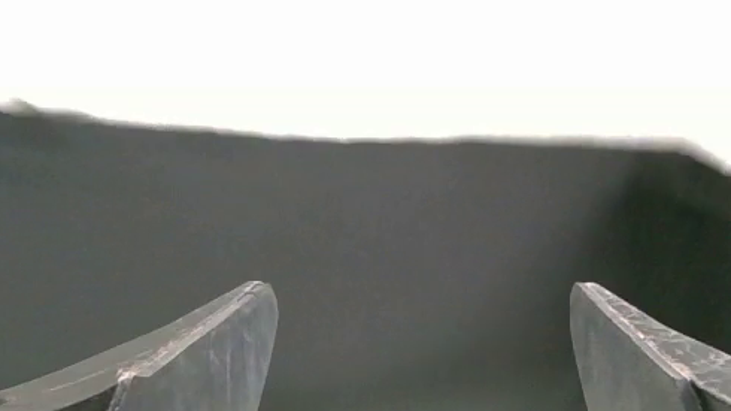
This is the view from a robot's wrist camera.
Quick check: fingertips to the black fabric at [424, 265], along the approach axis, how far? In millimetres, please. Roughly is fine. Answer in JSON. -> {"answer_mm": 163}
